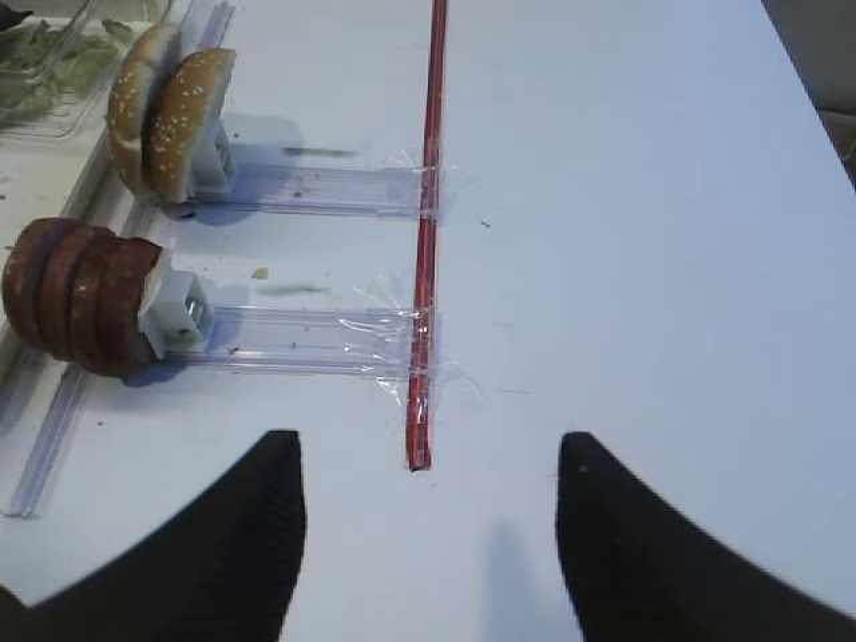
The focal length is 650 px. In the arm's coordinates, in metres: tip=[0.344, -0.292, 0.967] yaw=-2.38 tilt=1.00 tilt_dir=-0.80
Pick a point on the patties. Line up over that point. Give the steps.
Patties: pixel (78, 294)
Where the gripper would land: (429, 614)
Error right in the picture ≈ -0.148 m
Error up in the picture ≈ 0.112 m
Picture right, in the arm's axes = (cos(yaw), sin(yaw)) = (cos(-2.38), sin(-2.38)) = (-0.724, -0.690)
Picture up, in the arm's axes = (-sin(yaw), cos(yaw)) = (0.690, -0.724)
Move = error right * picture right + error up * picture up = -0.148 * (-0.724, -0.690) + 0.112 * (0.690, -0.724) = (0.184, 0.021) m
Goal = tip + move = (0.344, -0.292) + (0.184, 0.021) = (0.528, -0.271) m
Length of the move = sqrt(0.184^2 + 0.021^2) = 0.185 m
Lined up before the move (within 0.02 m)? 0.185 >= 0.02, so no
